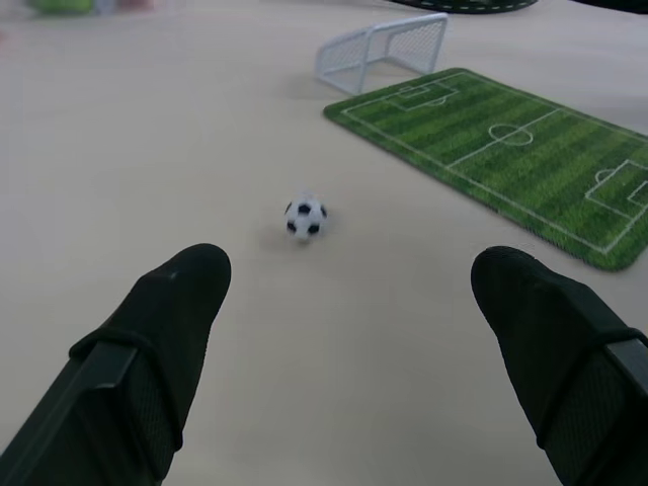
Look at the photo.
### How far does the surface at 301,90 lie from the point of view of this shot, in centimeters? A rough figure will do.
~35 cm

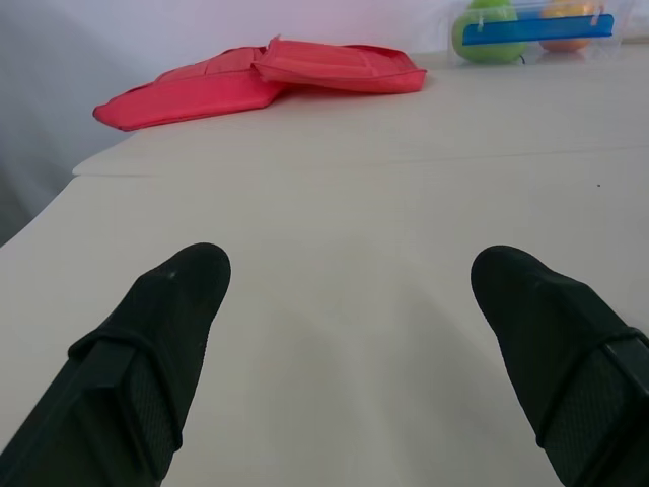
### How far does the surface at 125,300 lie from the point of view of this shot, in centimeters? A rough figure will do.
~7 cm

